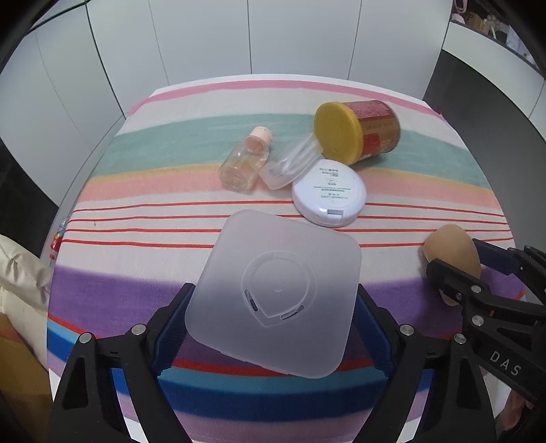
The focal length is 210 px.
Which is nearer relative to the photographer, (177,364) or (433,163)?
(177,364)

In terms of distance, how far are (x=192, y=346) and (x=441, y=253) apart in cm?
17.8

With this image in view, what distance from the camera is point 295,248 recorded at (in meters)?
0.109

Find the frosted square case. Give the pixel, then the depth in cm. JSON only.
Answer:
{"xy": [276, 292], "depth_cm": 9.8}

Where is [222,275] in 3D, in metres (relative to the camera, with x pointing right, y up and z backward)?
(-0.025, -0.023, -0.102)

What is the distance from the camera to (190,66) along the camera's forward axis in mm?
756

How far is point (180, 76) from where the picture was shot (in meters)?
0.805

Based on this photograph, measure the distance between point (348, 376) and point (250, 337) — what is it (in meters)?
0.070

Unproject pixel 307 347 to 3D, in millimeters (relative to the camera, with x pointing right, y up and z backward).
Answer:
(17, -54, -85)

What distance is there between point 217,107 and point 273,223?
20.2 centimetres

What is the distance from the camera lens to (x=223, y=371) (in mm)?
102

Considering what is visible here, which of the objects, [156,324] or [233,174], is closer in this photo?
[156,324]

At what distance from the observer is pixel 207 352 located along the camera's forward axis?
0.351 ft

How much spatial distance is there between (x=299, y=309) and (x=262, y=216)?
0.179ft

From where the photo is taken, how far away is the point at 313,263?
0.105m

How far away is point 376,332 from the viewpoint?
0.239ft

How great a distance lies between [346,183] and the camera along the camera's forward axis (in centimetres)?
14.5
